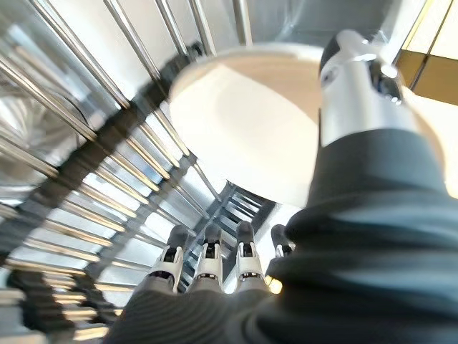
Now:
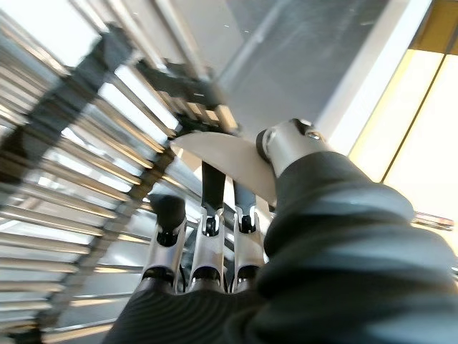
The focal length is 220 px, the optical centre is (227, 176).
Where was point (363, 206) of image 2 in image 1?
moved
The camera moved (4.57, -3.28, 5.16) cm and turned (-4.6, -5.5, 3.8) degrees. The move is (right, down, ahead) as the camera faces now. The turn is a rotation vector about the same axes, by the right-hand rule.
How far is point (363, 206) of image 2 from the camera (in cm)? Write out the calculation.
In image 1: it moved, so can't triangulate
Estimated depth ≈ 5.4 cm
